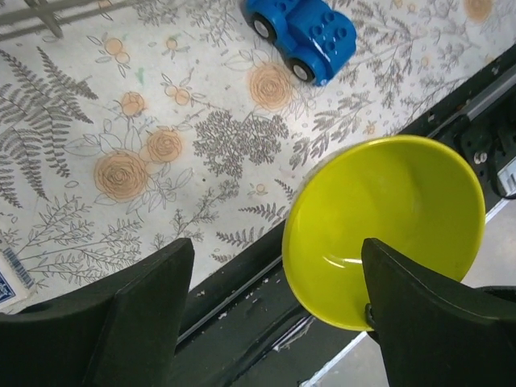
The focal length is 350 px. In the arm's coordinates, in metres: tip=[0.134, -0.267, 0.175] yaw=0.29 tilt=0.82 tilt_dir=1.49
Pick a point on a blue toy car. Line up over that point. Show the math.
Blue toy car: at (310, 31)
Going straight down, the gripper lands at: (213, 197)
Error right in the image ~ 0.072 m
Error up in the image ~ 0.134 m
Image right, in the arm's axes = (cos(yaw), sin(yaw)) = (cos(0.29), sin(0.29)) = (0.958, 0.286)
Image up, in the arm's axes = (-sin(yaw), cos(yaw)) = (-0.286, 0.958)
Move = error right * image right + error up * image up = 0.072 * (0.958, 0.286) + 0.134 * (-0.286, 0.958) = (0.031, 0.149) m
Target = tip + move = (0.134, -0.267) + (0.031, 0.149) = (0.165, -0.118) m
Length of the move = sqrt(0.031**2 + 0.149**2) = 0.152 m
Lined up before the move (within 0.02 m)? 0.152 >= 0.02, so no
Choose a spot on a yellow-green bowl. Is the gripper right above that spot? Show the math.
Yellow-green bowl: at (393, 191)
Going straight down, the gripper lands at: (213, 197)
Error right in the image ~ 0.090 m
Error up in the image ~ 0.014 m
Image right, in the arm's axes = (cos(yaw), sin(yaw)) = (cos(0.29), sin(0.29)) = (0.958, 0.286)
Image up, in the arm's axes = (-sin(yaw), cos(yaw)) = (-0.286, 0.958)
Move = error right * image right + error up * image up = 0.090 * (0.958, 0.286) + 0.014 * (-0.286, 0.958) = (0.082, 0.039) m
Target = tip + move = (0.134, -0.267) + (0.082, 0.039) = (0.216, -0.228) m
Length of the move = sqrt(0.082**2 + 0.039**2) = 0.091 m
Lined up (within 0.02 m)? 0.091 >= 0.02, so no
